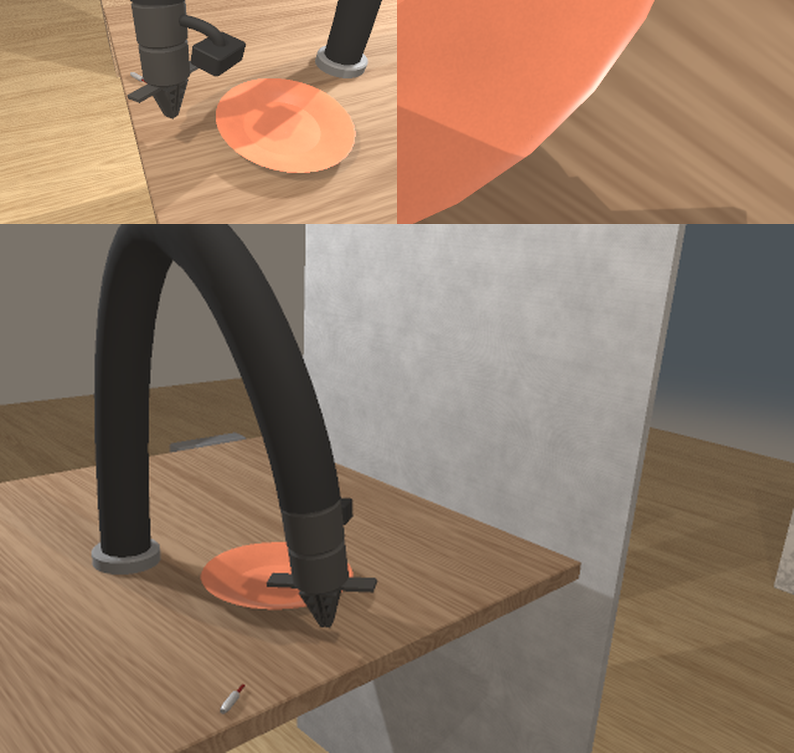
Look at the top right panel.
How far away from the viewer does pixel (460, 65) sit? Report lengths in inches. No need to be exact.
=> 5in
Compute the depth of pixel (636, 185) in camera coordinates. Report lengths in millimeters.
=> 130mm
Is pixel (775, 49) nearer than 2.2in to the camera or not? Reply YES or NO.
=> NO
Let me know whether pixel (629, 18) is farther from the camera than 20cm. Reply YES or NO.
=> NO
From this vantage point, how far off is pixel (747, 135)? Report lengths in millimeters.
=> 128mm
